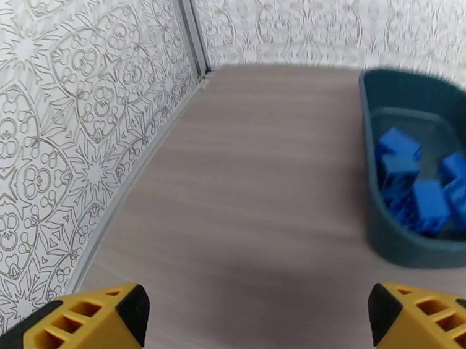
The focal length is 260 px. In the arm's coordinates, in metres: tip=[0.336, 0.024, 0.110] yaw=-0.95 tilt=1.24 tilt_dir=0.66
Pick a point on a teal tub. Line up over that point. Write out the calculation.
Teal tub: at (378, 208)
Where the gripper would land: (269, 341)
Gap right in the picture ≈ 0.080 m
Gap up in the picture ≈ 0.068 m
Picture right, in the arm's axes = (cos(yaw), sin(yaw)) = (cos(-0.95), sin(-0.95)) = (0.582, -0.813)
Picture up, in the arm's axes = (-sin(yaw), cos(yaw)) = (0.813, 0.582)
Move = gap right × picture right + gap up × picture up = 0.080 × (0.582, -0.813) + 0.068 × (0.813, 0.582) = (0.102, -0.025) m
Target = tip + move = (0.336, 0.024) + (0.102, -0.025) = (0.438, -0.001) m
Length of the move = √(0.102² + (-0.025)²) = 0.105 m
Lined up before the move (within 0.02 m)? 0.105 ≥ 0.02, so no
